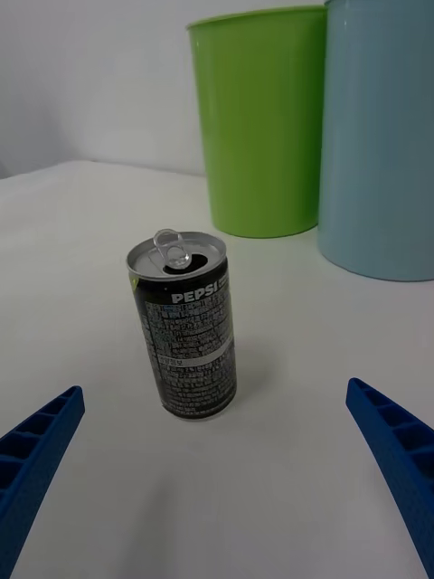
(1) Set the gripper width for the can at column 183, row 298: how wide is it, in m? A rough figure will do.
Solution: About 0.05 meters across.
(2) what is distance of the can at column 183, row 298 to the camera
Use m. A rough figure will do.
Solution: Somewhere near 0.17 meters.
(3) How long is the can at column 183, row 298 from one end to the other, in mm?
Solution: Maybe 113 millimeters.
